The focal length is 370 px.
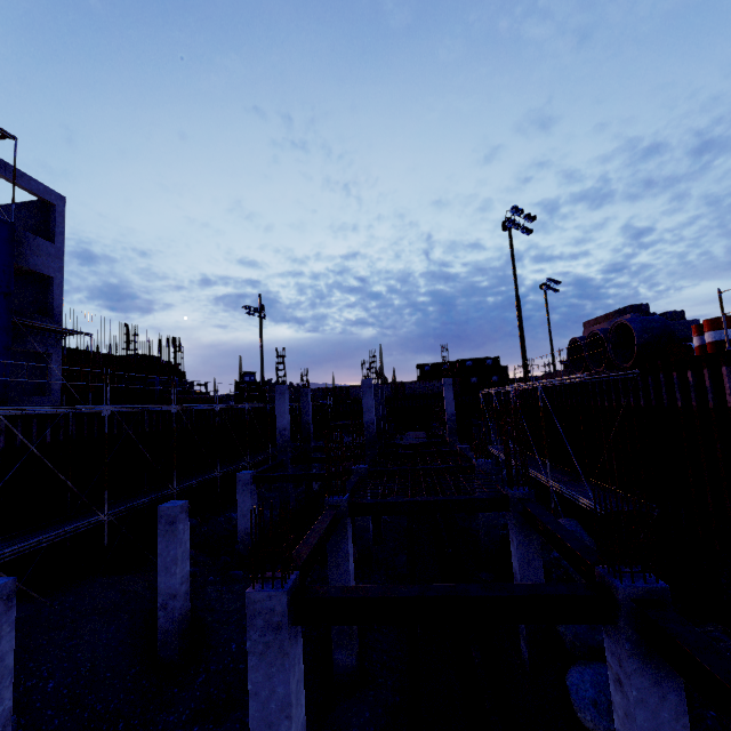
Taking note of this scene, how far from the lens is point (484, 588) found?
5.15 meters

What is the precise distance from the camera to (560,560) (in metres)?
12.4

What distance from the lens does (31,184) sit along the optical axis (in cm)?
1827

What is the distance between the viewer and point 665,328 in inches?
464

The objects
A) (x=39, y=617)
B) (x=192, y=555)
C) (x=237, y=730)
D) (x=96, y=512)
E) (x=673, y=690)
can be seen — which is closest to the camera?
(x=673, y=690)

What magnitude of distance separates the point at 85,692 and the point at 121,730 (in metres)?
1.47

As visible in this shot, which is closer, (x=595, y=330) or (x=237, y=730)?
(x=237, y=730)

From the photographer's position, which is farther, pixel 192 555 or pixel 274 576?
pixel 192 555

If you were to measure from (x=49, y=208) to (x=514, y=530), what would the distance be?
88.3ft

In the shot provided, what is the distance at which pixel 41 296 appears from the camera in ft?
64.0

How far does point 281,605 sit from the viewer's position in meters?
5.15

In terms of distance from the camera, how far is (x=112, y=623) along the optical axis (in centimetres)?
1127

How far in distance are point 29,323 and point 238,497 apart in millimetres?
11904

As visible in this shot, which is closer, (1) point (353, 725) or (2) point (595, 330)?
(1) point (353, 725)

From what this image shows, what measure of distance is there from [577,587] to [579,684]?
435cm

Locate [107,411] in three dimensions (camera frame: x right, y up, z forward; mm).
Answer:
(-9656, -1734, 13703)

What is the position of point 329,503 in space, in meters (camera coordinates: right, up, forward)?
(-1.00, -3.82, 10.14)

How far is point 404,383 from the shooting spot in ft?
171

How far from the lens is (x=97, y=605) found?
1171cm

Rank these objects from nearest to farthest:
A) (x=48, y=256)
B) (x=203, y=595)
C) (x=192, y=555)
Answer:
(x=203, y=595) → (x=192, y=555) → (x=48, y=256)

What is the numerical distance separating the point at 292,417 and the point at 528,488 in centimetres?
3337

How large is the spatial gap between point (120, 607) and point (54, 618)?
5.51 ft

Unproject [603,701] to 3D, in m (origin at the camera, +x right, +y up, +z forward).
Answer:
(4.60, -6.50, 7.06)
